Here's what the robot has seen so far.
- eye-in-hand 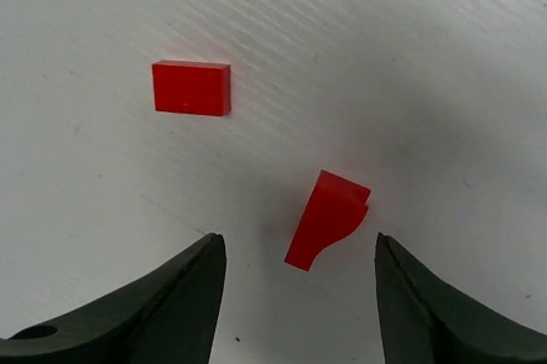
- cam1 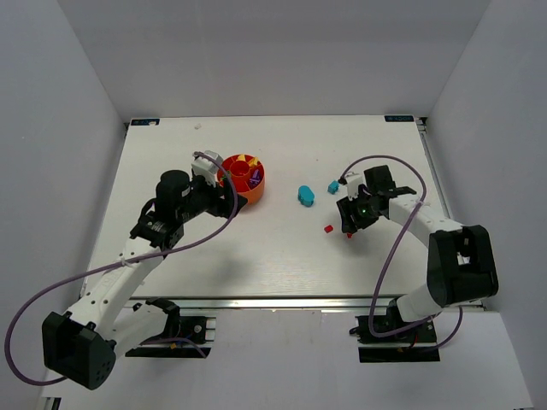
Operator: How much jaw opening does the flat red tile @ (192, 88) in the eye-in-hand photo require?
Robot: 1.7 centimeters
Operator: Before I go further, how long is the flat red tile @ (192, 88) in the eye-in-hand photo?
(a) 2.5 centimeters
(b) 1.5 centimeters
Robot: (a)
